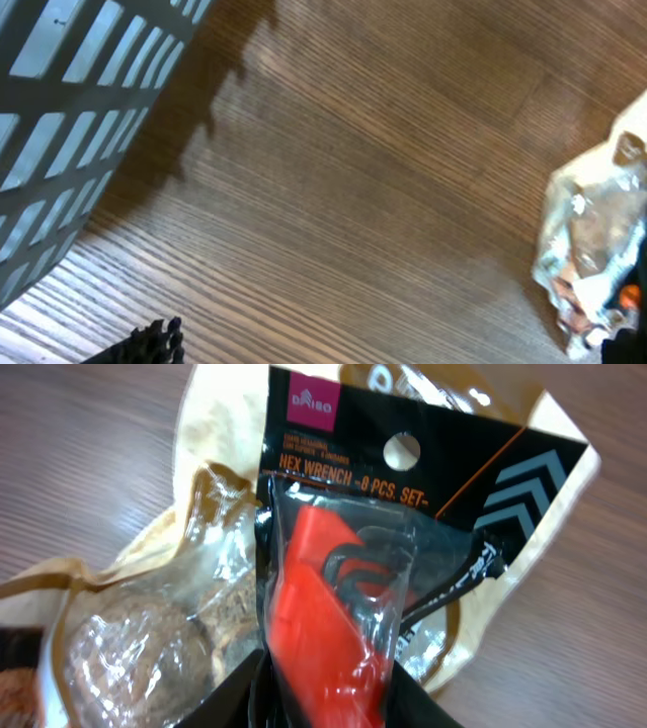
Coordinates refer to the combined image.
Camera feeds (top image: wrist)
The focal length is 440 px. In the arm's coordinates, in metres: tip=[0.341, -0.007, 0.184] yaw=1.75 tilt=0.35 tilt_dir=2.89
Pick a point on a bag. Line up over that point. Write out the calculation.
Bag: at (586, 259)
Spot straight below the gripper: (341, 208)
Gap right in the picture ≈ 0.157 m
Gap up in the picture ≈ -0.031 m
Picture right, in the arm's axes = (cos(yaw), sin(yaw)) = (cos(1.75), sin(1.75)) = (-0.178, 0.984)
Picture up, in the arm's axes = (-sin(yaw), cos(yaw)) = (-0.984, -0.178)
Move = gap right × picture right + gap up × picture up = 0.157 × (-0.178, 0.984) + (-0.031) × (-0.984, -0.178) = (0.003, 0.160) m
Target = tip + move = (0.341, -0.007) + (0.003, 0.160) = (0.344, 0.153) m
Length of the move = √(0.003² + 0.160²) = 0.160 m
Lined up to begin with (within 0.02 m)? 0.160 ≥ 0.02, so no
